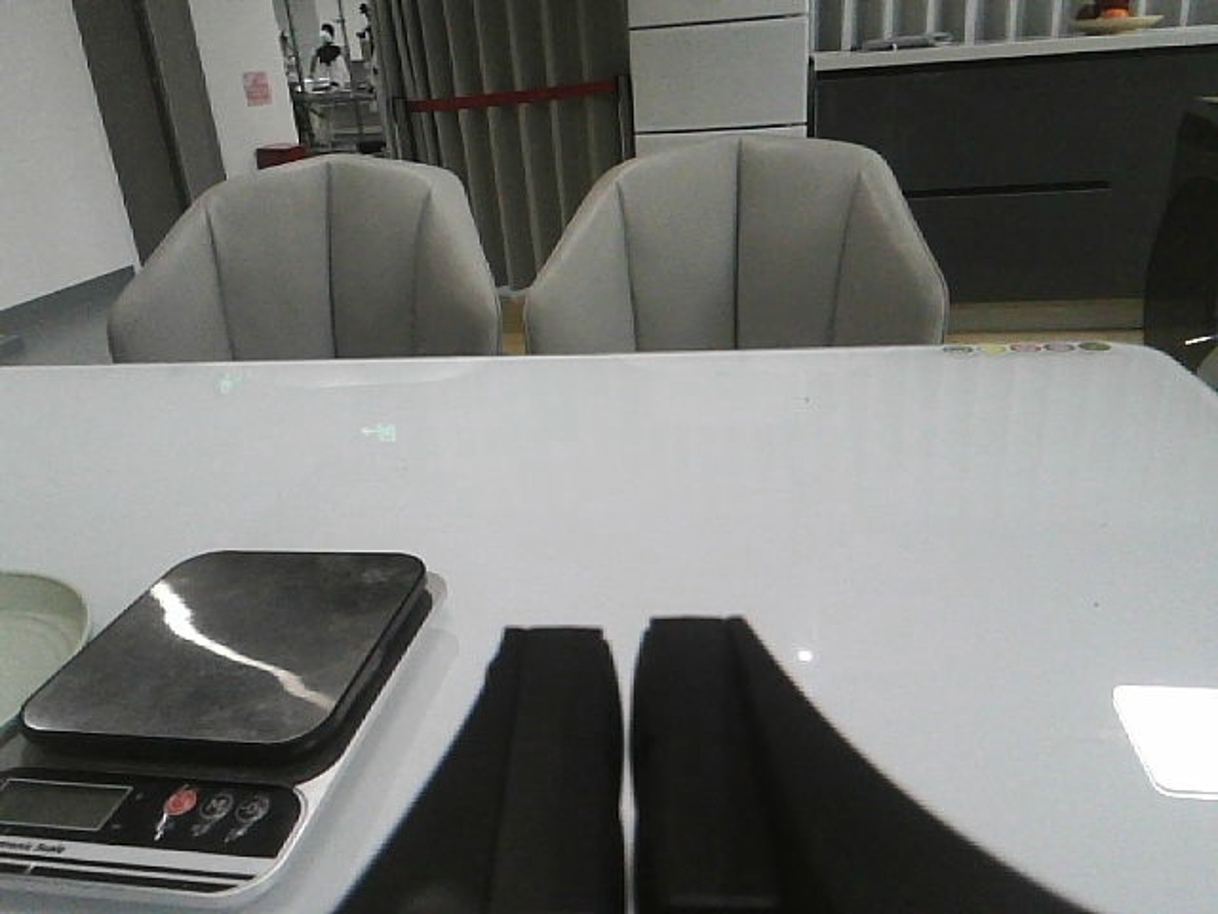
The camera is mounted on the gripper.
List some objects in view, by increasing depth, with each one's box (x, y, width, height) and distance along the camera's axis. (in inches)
- black digital kitchen scale: [0, 552, 430, 343], 14.3 in
- beige upholstered chair: [525, 135, 423, 219], 45.7 in
- beige upholstered chair: [108, 156, 393, 206], 49.8 in

